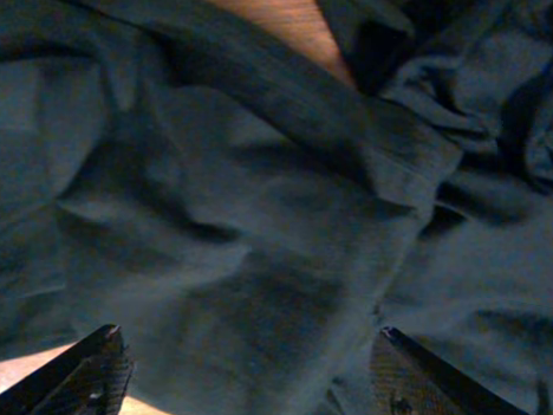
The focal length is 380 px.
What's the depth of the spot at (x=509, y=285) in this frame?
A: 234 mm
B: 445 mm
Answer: A
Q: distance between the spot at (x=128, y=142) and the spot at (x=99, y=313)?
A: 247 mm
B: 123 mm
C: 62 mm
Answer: B
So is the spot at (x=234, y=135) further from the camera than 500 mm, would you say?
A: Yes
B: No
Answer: B
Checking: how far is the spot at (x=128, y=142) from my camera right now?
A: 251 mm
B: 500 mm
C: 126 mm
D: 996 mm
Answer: A
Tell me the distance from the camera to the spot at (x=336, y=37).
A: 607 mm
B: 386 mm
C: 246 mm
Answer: C
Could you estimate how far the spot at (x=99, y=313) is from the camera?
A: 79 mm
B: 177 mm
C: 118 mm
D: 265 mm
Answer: D
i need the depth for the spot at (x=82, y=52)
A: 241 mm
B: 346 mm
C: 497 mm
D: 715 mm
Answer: A
